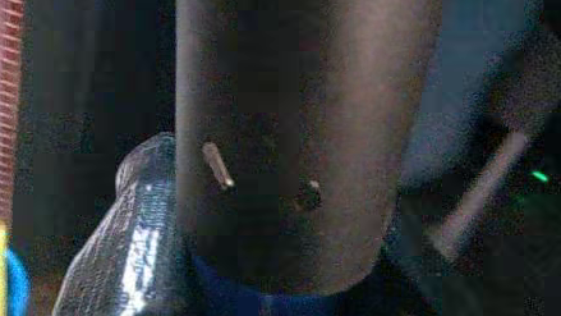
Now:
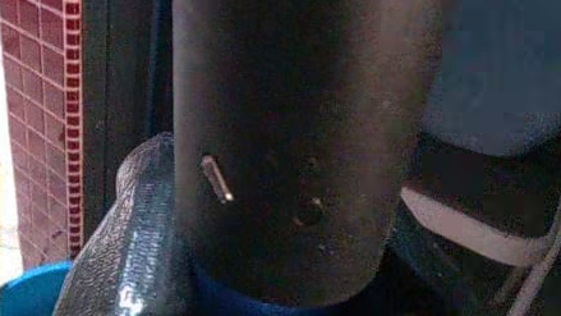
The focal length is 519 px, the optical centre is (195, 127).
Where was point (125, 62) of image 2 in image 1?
[64, 44]
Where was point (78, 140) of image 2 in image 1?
[15, 106]
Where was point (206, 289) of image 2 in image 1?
on the gripper
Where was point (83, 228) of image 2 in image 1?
[16, 187]
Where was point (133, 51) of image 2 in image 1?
[72, 37]
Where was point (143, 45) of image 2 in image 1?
[82, 33]
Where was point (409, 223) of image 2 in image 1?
on the gripper
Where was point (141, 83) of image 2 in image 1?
[79, 66]
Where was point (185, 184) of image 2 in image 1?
on the gripper
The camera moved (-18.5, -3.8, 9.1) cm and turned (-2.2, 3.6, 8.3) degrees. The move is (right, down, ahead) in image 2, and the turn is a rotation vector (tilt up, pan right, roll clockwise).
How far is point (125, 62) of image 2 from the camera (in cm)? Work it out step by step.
In image 1: (64, 44)
Lens distortion: small
Without the rotation = (64, 44) rotated by (2.2, -3.6, -8.3) degrees = (15, 44)
Disparity in x = 15 − 125 = -110 px
Pixels from centre = 15 − 195 = -180 px
Depth = (focal length × move right − pixels from centre × move ahead) / disparity = (519 × (-18.5) − (-180) × 9.1) / (-110) = (-9601.5 − (-1638)) / (-110) = -7963.5 / (-110) = 72.4 cm
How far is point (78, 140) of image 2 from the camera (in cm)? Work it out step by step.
In image 1: (15, 106)
Lens distortion: small
Without the rotation = (15, 106) rotated by (2.2, -3.6, -8.3) degrees = (-25, 115)
Disparity in x = -25 − 78 = -103 px
Pixels from centre = -25 − 195 = -220 px
Depth = (focal length × move right − pixels from centre × move ahead) / disparity = (519 × (-18.5) − (-220) × 9.1) / (-103) = (-9601.5 − (-2002)) / (-103) = -7599.5 / (-103) = 73.8 cm
